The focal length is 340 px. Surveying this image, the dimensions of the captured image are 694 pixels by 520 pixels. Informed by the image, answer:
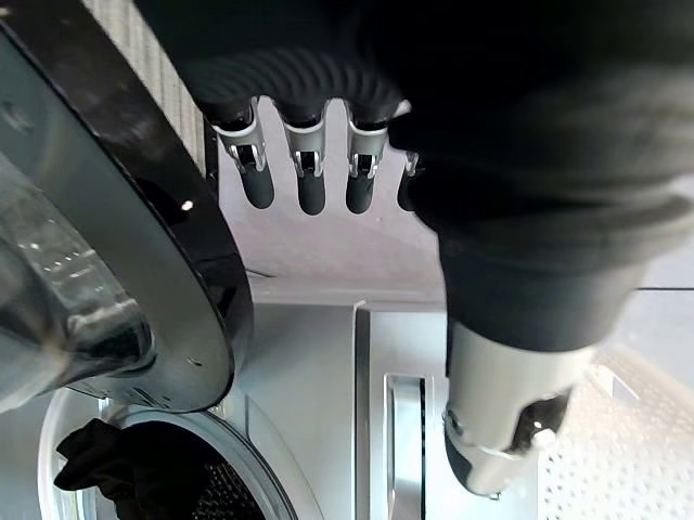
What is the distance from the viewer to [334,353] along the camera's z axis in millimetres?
310

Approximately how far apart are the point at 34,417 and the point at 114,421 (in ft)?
0.499

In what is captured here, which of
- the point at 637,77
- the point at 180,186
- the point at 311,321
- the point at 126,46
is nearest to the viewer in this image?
the point at 637,77

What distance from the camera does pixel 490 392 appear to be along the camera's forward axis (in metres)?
0.080

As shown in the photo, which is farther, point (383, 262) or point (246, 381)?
point (383, 262)

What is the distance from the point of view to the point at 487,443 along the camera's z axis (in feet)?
0.309

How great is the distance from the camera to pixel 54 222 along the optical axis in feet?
0.513

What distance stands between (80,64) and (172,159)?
4.1 centimetres

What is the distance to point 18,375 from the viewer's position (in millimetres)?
198

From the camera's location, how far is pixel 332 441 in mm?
310

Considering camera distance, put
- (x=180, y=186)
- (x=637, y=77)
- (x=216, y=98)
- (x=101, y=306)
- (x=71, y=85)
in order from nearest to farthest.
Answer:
(x=637, y=77)
(x=216, y=98)
(x=71, y=85)
(x=180, y=186)
(x=101, y=306)

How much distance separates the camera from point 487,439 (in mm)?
93

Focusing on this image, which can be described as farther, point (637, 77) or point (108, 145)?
point (108, 145)

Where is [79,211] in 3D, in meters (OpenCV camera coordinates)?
(-0.112, -0.028, 0.139)

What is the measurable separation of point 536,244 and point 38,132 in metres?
0.163

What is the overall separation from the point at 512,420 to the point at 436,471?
23.5cm

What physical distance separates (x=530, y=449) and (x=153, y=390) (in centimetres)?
28.8

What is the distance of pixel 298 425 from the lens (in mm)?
323

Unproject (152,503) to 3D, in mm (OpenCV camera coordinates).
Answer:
(-221, 246, 374)

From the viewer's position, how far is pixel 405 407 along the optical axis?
289 millimetres

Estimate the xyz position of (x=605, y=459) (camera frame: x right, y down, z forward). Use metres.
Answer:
(0.218, 0.154, 0.291)

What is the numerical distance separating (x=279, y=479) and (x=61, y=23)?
35.8 cm

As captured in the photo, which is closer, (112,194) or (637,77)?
(637,77)
